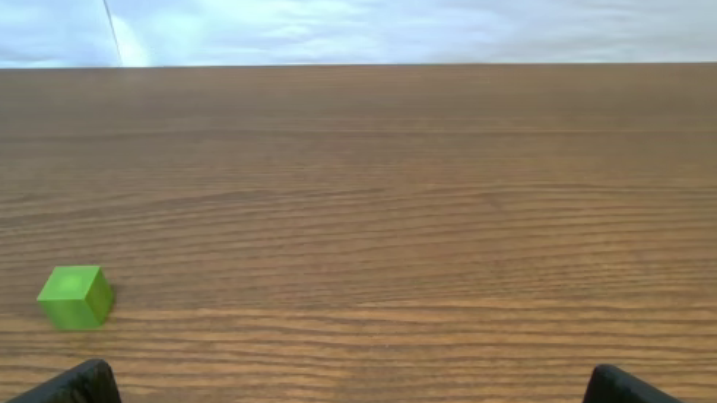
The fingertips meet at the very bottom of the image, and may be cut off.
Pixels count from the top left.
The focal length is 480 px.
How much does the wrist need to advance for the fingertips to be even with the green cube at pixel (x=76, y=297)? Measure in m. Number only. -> 0.14
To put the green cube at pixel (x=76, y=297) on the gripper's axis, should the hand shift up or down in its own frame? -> down
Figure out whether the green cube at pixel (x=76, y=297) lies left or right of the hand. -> left
